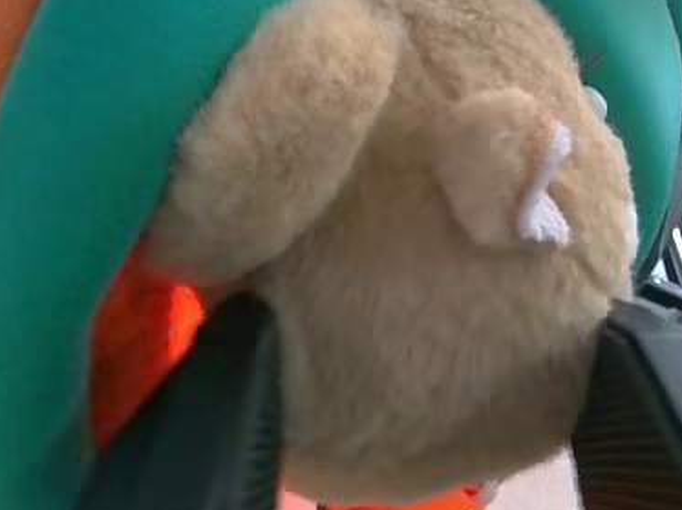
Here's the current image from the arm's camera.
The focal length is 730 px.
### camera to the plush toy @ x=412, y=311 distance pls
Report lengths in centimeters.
8.6

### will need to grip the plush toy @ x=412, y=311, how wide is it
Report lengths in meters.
0.051

